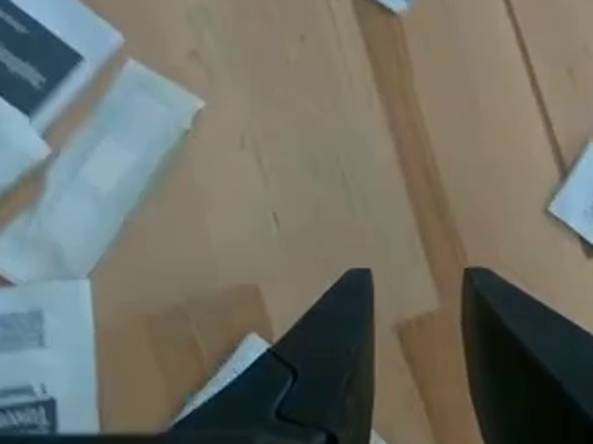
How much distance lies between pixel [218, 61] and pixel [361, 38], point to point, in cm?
3.8 cm.

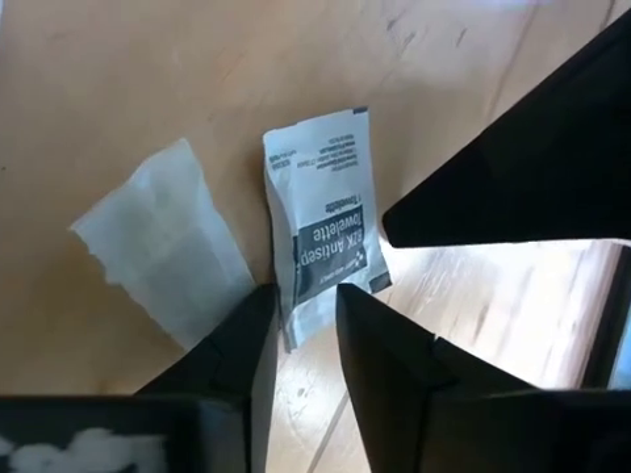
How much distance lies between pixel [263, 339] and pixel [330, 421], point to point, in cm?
6.6 cm.

